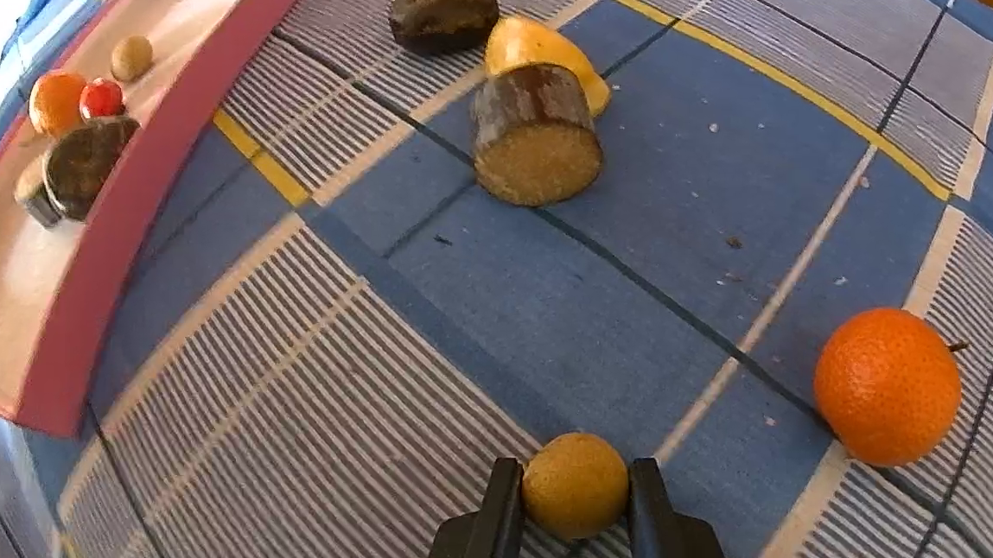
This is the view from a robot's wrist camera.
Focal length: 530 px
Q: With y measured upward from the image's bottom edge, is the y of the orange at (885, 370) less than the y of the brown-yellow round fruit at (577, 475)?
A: No
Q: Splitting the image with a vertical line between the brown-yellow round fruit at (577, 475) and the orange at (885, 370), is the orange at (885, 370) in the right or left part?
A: Right
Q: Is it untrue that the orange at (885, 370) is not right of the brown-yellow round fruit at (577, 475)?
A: Yes
